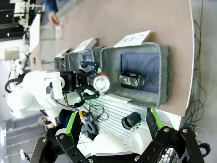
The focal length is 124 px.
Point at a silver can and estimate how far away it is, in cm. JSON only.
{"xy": [131, 79], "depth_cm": 51.2}
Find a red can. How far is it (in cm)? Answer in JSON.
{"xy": [101, 83], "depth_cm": 39.5}
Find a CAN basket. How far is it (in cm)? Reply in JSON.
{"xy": [165, 74], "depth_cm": 36.7}
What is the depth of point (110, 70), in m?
0.593
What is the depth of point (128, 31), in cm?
52.4
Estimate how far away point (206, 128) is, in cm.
90.3
